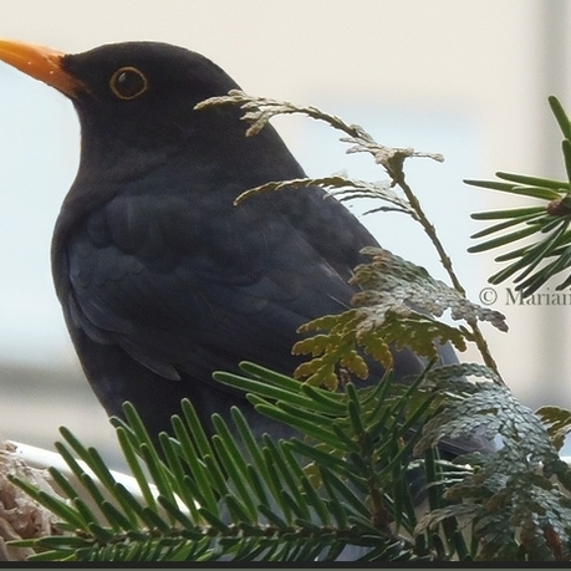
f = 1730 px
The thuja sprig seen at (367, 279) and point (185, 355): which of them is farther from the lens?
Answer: Point (185, 355)
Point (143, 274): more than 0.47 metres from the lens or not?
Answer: Yep
